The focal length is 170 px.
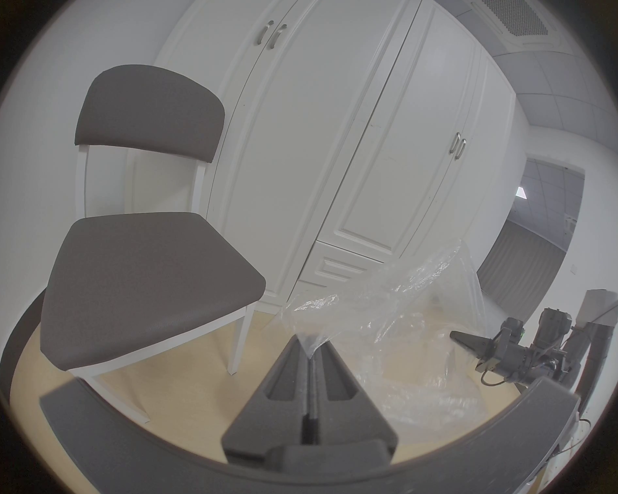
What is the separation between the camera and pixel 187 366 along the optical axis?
0.413m

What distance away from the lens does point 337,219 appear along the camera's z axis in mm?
595

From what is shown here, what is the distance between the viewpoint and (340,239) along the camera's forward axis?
2.071ft

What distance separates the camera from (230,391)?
40.9cm

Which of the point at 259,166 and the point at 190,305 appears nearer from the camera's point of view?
the point at 190,305

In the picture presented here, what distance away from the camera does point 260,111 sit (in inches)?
16.10

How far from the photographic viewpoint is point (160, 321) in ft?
0.512

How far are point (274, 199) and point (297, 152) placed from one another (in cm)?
16.9

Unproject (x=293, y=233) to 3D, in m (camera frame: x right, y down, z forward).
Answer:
(-0.055, -0.049, 0.602)

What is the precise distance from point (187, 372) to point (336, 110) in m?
0.969

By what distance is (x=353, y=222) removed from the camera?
1.996 ft

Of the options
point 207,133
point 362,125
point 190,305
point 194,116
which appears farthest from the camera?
point 362,125

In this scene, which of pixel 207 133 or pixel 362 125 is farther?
pixel 362 125

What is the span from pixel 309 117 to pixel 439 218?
0.672 metres

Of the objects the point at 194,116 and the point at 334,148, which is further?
the point at 334,148

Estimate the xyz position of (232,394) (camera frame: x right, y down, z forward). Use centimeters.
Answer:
(-24.9, 47.7, 40.4)

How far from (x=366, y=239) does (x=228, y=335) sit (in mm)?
681

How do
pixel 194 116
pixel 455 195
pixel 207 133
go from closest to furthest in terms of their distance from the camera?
pixel 194 116
pixel 207 133
pixel 455 195

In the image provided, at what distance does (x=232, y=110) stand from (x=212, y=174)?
211mm

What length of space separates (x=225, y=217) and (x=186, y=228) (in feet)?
0.641

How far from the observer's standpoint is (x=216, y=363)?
0.472 m

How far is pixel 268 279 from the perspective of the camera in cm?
68.5

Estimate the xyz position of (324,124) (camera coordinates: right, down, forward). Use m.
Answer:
(0.046, -0.375, 0.448)
